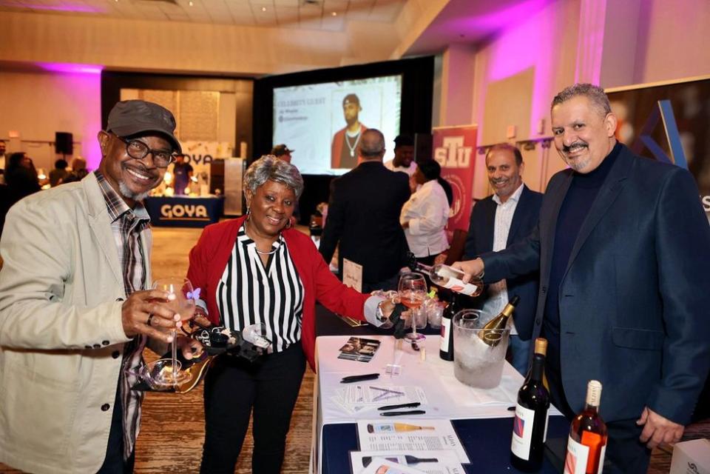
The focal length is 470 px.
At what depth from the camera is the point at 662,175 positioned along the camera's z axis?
4.86ft

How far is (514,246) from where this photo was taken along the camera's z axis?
2.13 metres

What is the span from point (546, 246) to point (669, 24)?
9.82 feet

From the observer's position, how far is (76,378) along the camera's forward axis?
4.13 feet

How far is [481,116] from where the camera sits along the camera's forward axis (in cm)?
782

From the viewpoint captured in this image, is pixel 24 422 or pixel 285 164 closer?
pixel 24 422

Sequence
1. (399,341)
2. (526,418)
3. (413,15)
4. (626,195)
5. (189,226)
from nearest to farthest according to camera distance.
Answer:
(526,418), (626,195), (399,341), (413,15), (189,226)

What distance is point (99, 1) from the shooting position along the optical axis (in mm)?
10133

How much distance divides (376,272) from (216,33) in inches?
415

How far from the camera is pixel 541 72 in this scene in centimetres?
564

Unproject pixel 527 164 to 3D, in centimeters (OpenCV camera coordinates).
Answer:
(219, -91, 596)

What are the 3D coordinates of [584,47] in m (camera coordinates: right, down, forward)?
(2.00, -1.65, 4.09)

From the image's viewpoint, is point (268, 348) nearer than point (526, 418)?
No

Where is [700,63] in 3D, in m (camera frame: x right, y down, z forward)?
(2.45, -1.23, 3.34)

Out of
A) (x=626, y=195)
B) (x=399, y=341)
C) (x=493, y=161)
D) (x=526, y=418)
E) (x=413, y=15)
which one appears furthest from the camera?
(x=413, y=15)

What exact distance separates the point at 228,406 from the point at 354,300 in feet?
2.15

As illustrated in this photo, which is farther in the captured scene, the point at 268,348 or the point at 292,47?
the point at 292,47

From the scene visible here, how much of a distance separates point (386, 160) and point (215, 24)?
5983mm

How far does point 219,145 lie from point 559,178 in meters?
12.2

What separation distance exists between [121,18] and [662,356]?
1328cm

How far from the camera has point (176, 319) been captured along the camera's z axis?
1127 mm

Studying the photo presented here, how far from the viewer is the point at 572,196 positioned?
176 cm

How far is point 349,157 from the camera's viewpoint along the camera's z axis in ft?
34.6
